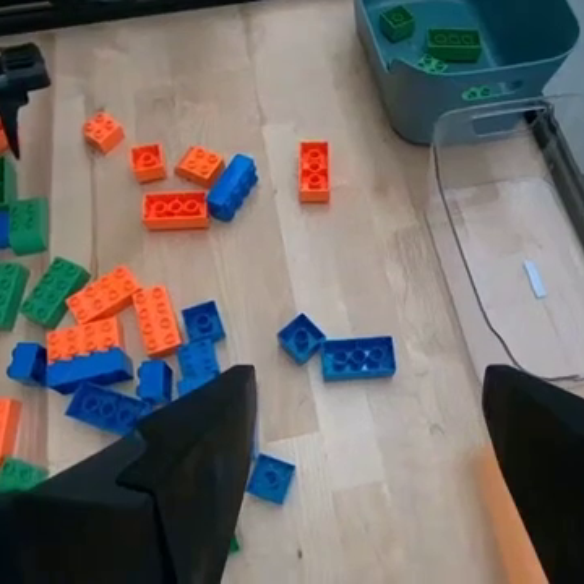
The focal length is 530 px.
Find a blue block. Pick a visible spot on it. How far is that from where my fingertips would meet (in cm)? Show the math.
Where the fingertips would meet: at (375, 385), depth ~ 10.9 cm
Blue block: at (356, 357), depth ~ 47.7 cm
Forward = object depth - fingertip depth = 47.7 - 10.9 = 36.8 cm
Right of the fingertips ~ 1.8 cm
Down from the fingertips ~ 3.8 cm
Distance = sqrt(forward**2 + right**2 + down**2) = sqrt(36.8**2 + 1.8**2 + 3.8**2) = 37.0 cm
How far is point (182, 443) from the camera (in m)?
0.070
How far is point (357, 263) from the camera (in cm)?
52.7
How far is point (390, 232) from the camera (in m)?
0.543
